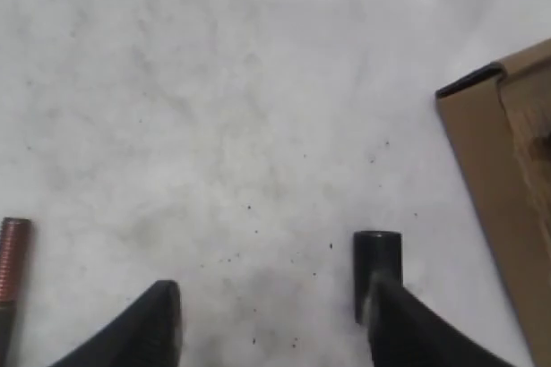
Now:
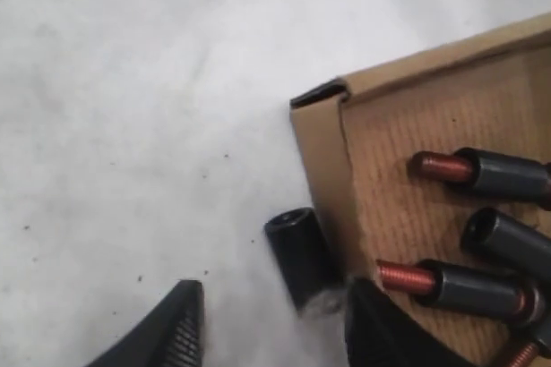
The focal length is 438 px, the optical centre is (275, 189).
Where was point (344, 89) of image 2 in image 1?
[499, 71]
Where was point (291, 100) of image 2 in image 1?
[437, 91]
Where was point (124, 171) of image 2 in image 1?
[307, 161]
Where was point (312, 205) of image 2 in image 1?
[460, 181]
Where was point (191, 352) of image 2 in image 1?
on the gripper
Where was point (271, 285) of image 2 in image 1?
[431, 253]
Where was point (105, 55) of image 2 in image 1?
[289, 71]
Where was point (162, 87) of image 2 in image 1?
[332, 91]
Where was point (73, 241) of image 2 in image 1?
[274, 218]
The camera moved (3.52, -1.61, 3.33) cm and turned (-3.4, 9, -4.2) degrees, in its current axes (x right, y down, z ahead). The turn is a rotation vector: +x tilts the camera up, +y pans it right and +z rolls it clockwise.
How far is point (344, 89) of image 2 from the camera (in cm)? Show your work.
In image 1: (499, 71)
Lens distortion: small
Without the rotation = (499, 71) rotated by (3.4, -9, 4.2) degrees = (429, 65)
Shift in x = 429 − 344 = 85 px
Pixels from centre = 429 − 275 = 154 px
Depth = (focal length × move right − pixels from centre × move ahead) ÷ shift = (438 × 3.52 − 154 × 3.33) ÷ 85 = (1541.76 − 512.82) ÷ 85 = 1028.94 ÷ 85 = 12.1 cm
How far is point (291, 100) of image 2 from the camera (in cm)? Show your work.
In image 1: (437, 91)
Lens distortion: small
Without the rotation = (437, 91) rotated by (3.4, -9, 4.2) degrees = (372, 78)
Shift in x = 372 − 291 = 81 px
Pixels from centre = 372 − 275 = 97 px
Depth = (focal length × move right − pixels from centre × move ahead) ÷ shift = (438 × 3.52 − 97 × 3.33) ÷ 81 = (1541.76 − 323.01) ÷ 81 = 1218.75 ÷ 81 = 15.0 cm
